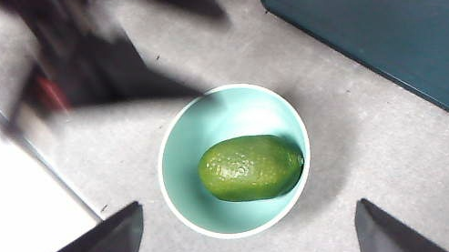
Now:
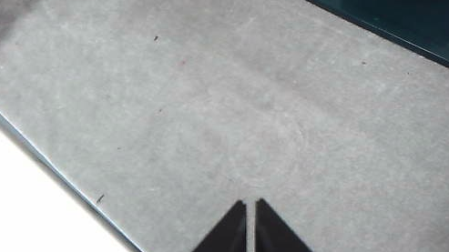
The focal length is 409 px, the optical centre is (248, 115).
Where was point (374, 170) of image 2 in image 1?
[354, 192]
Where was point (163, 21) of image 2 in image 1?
[165, 41]
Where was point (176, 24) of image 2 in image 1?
[177, 45]
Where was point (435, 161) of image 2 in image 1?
[408, 186]
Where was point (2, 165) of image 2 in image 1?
[13, 172]
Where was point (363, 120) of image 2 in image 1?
[346, 145]
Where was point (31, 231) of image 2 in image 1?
[40, 236]
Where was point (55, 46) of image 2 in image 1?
hidden
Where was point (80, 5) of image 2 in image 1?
hidden
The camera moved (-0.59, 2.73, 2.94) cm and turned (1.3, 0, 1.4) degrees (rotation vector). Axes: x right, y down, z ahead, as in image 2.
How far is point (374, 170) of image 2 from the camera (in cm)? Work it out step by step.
Match in image 1: (354, 192)
Lens distortion: small
Without the rotation = (354, 192) rotated by (-1.3, 0, -1.4) degrees = (356, 199)
Shift in y = 199 − 170 = 29 px
Pixels from centre = 199 − 115 = 84 px
Depth = (focal length × move down − pixels from centre × move ahead) ÷ shift = (409 × 2.73 − 84 × 2.94) ÷ 29 = (1116.57 − 246.96) ÷ 29 = 869.61 ÷ 29 = 30.0 cm
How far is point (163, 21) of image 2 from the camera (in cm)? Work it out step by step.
Match in image 1: (165, 41)
Lens distortion: small
Without the rotation = (165, 41) rotated by (-1.3, 0, -1.4) degrees = (164, 53)
Shift in y = 53 − 21 = 32 px
Pixels from centre = 53 − 115 = -62 px
Depth = (focal length × move down − pixels from centre × move ahead) ÷ shift = (409 × 2.73 − (-62) × 2.94) ÷ 32 = (1116.57 − (-182.28)) ÷ 32 = 1298.85 ÷ 32 = 40.6 cm
